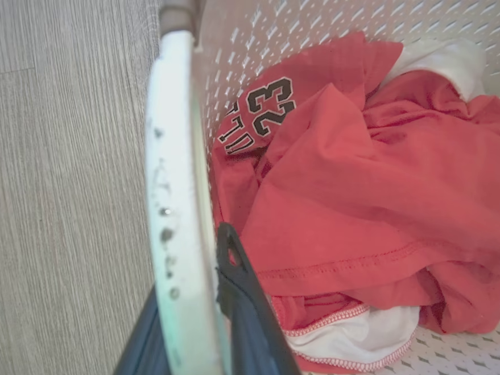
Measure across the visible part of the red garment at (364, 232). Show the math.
Physical span ≈ 18.0 cm
Endpoints: (317, 319), (448, 81)
Span in pixels = √((448 − 317)² + (319 − 81)²) = 272 px
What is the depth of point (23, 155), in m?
0.234
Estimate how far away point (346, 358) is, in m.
0.167
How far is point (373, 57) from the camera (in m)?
0.176
